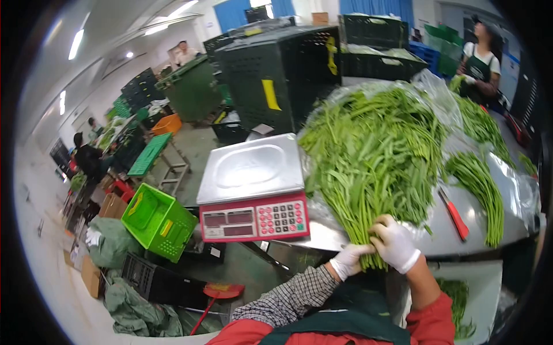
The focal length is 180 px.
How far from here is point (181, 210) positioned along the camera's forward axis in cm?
101.7

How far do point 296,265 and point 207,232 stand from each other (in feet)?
2.79

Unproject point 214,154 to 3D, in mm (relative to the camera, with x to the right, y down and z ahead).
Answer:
(-221, -62, 541)

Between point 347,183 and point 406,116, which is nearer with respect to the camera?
point 347,183

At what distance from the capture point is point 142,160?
4.522ft

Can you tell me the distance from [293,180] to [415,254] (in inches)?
12.81

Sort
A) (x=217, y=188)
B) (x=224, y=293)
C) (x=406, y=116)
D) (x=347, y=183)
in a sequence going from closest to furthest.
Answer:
(x=347, y=183), (x=217, y=188), (x=406, y=116), (x=224, y=293)

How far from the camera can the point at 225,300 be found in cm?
98.1

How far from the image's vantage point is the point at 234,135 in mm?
1844

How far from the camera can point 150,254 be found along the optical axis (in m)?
1.06

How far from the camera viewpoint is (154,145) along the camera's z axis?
1.46 meters

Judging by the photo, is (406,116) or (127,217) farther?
(127,217)

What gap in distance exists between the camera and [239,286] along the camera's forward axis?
1.07m

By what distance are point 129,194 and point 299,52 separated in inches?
114.76

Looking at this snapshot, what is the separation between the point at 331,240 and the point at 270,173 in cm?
24.2

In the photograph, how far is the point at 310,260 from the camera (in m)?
1.13

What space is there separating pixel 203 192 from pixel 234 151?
0.525 feet

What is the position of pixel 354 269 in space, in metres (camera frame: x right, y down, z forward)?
(0.157, 0.210, 0.325)

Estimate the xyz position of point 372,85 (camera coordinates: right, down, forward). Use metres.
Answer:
(0.401, -0.397, 0.642)

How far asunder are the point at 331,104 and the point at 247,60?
394 millimetres

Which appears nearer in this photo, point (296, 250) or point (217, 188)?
point (217, 188)

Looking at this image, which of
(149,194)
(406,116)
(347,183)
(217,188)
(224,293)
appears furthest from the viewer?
(149,194)

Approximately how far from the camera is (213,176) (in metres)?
0.49
